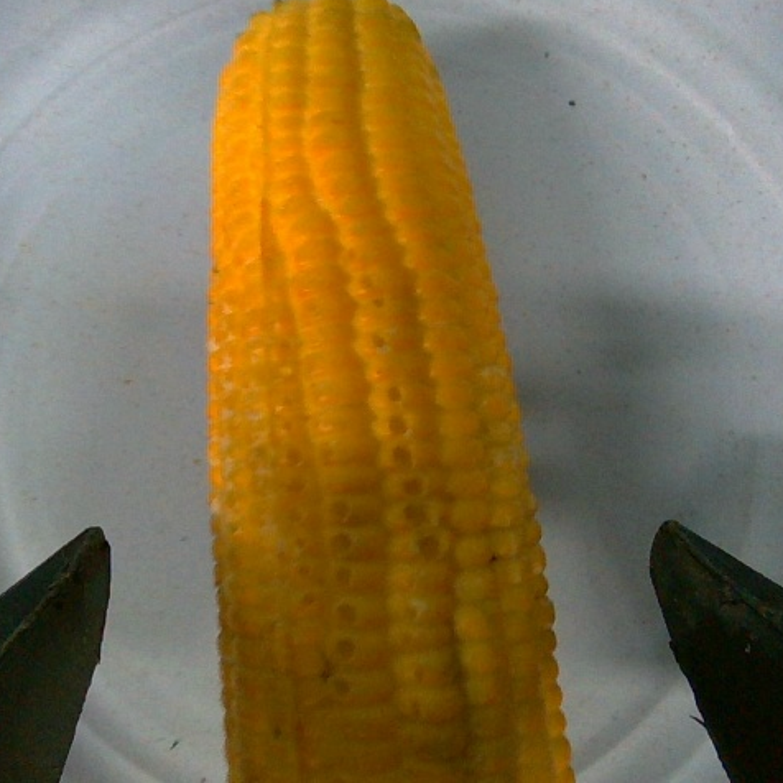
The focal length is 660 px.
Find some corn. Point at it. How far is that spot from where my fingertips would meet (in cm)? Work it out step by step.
Where the fingertips would meet: at (376, 543), depth ≈ 10.0 cm
Corn: at (366, 403), depth ≈ 8.0 cm
Forward = object depth - fingertip depth = 8.0 - 10.0 = -2.0 cm
Right of the fingertips ≈ -0.3 cm
Down from the fingertips ≈ -2.2 cm
Total distance = √(forward² + right² + down²) = √((-2.0)² + (-0.3)² + (-2.2)²) = 3.0 cm
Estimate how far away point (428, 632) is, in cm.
7.4
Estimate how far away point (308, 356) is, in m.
0.082
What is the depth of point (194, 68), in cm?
13.3
